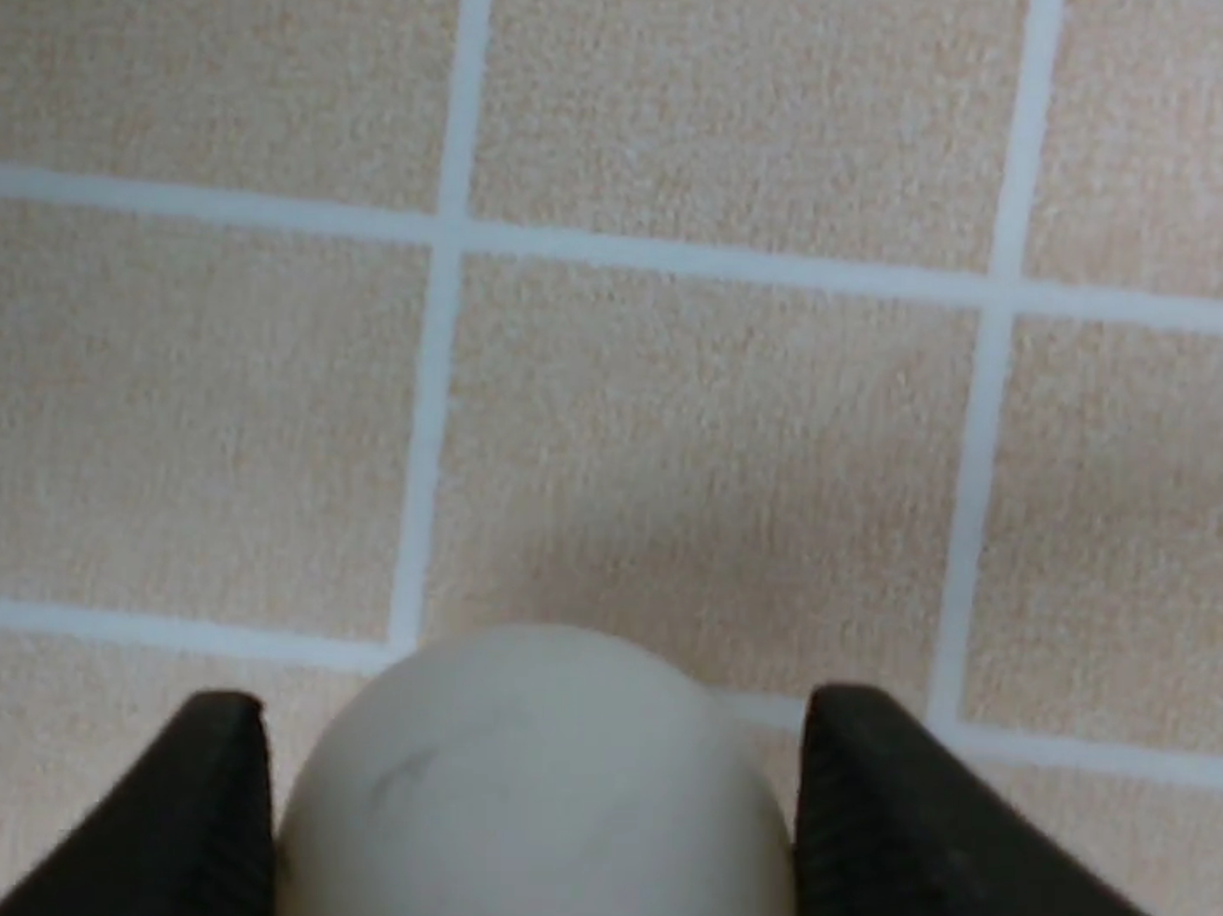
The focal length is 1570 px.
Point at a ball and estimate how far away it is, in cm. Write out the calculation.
Location: (534, 845)
Opposite edges: (286, 811), (780, 811)
Size in the image = 780 − 286 = 494 px
True size ≈ 3.5 cm
Distance from the camera = focal length × true size / size in the image = 1570 × 3.5 / 494 = 11.1 cm
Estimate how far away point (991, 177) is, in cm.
13.3
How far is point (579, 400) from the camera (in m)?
0.137
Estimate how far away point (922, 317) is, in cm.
13.4
